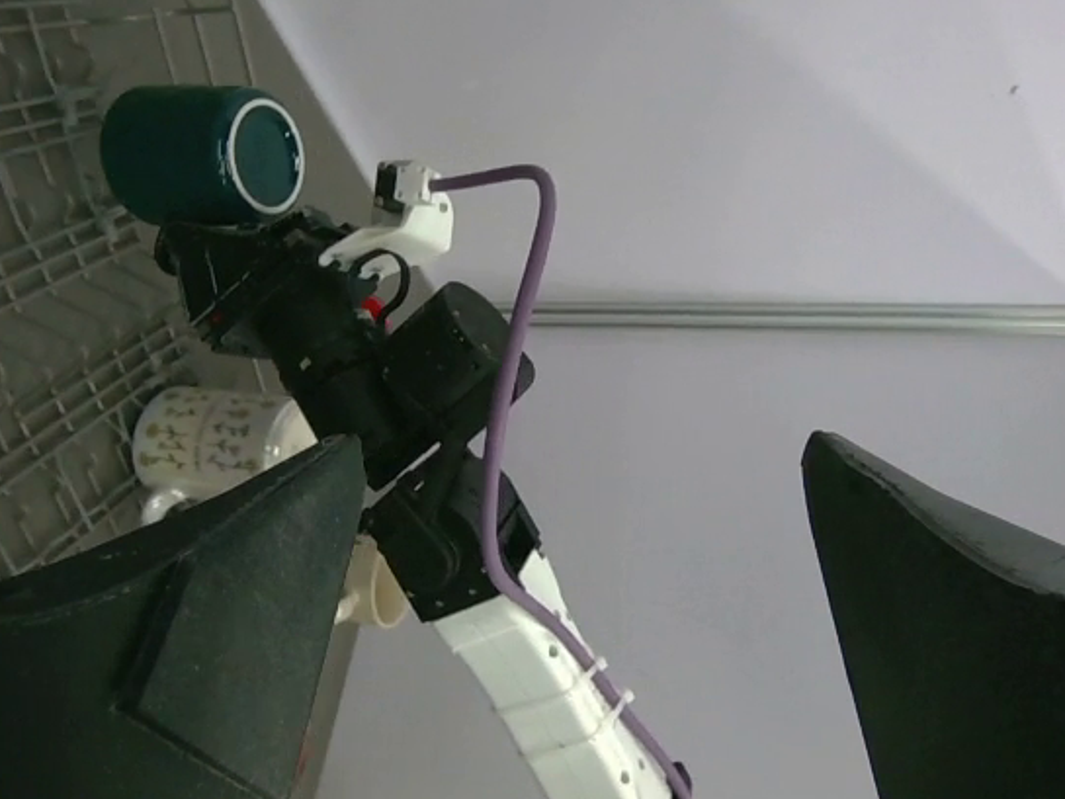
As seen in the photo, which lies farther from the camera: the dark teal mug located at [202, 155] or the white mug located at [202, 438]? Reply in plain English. The farther one is the white mug.
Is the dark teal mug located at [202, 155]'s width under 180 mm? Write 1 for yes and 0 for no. 1
